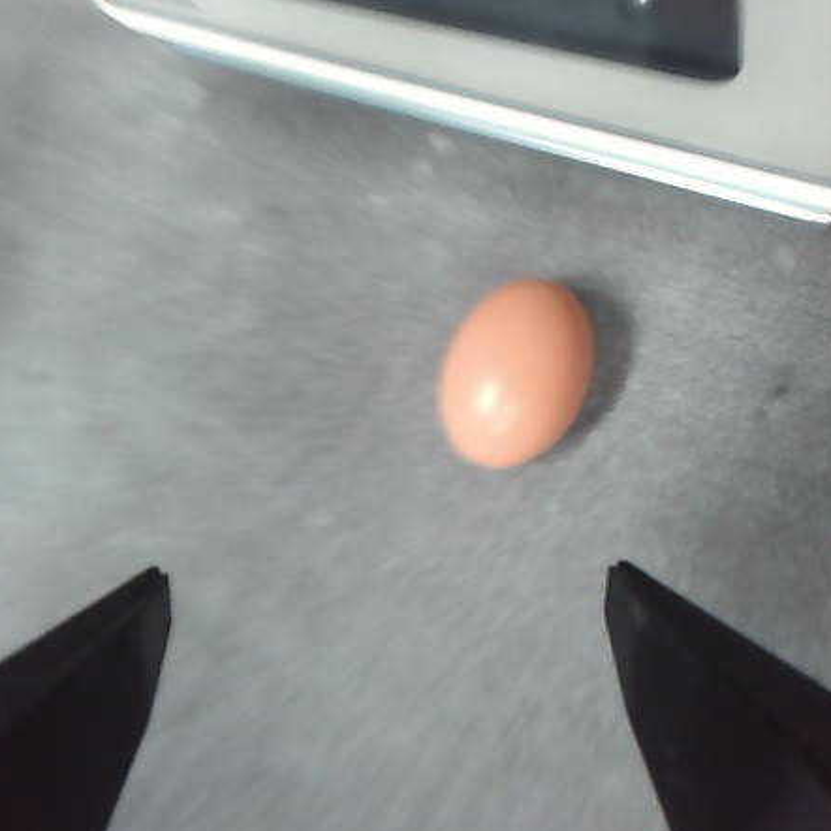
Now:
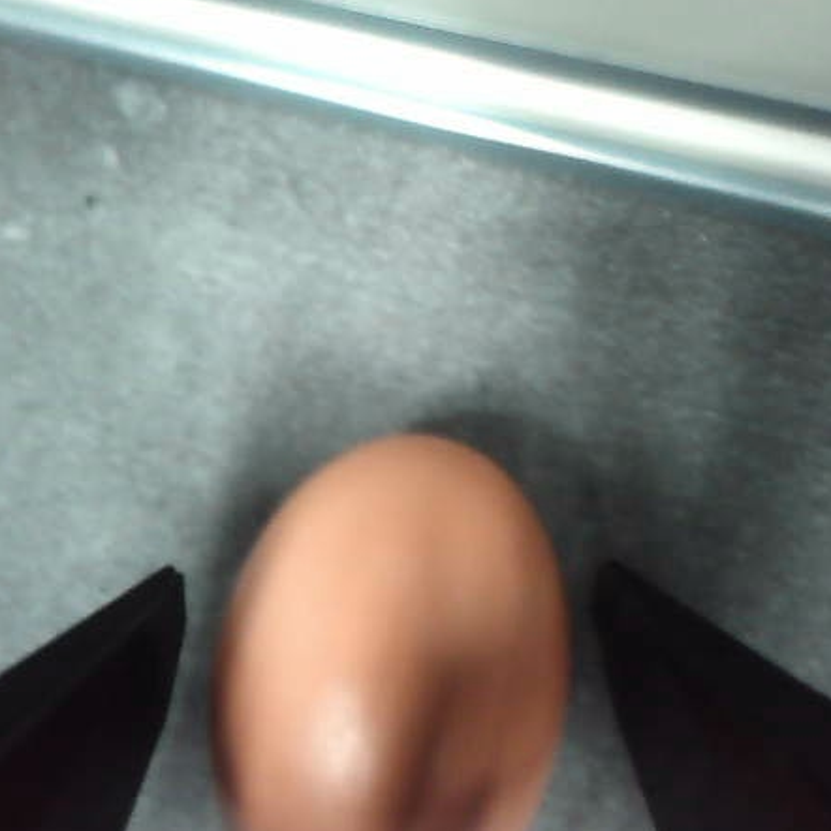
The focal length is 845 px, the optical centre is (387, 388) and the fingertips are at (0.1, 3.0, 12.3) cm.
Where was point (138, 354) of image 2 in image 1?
[426, 255]
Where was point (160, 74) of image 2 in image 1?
[456, 132]
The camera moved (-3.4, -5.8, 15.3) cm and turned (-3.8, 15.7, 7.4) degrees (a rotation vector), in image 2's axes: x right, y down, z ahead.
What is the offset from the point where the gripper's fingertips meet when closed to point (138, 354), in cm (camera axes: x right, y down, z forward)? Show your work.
Match in image 1: (426, 255)
Lens distortion: small
Without the rotation = (426, 255) rotated by (3.8, -15.7, -7.4) degrees = (168, 203)
Parallax in y = 203 − 354 = -151 px
Pixels from centre = 203 − 388 = -185 px
Depth = (focal length × move down − pixels from centre × move ahead) / parallax = (845 × (-5.8) − (-185) × 15.3) / (-151) = (-4901 − (-2830.5)) / (-151) = -2070.5 / (-151) = 13.7 cm
Right of the camera = (x − centre x) × depth / focal length = (138 − 387) × 13.7 / 845 = -4.0 cm
Down from the camera = (y − centre y) × depth / focal length = (354 − 388) × 13.7 / 845 = -0.6 cm
Offset = (right, down, depth) − fingertips = (-4.0, -0.6, 13.7) − (0.1, 3.0, 12.3) = (-4.1, -3.6, 1.4) cm
Would closing now pinch that exact spot? no
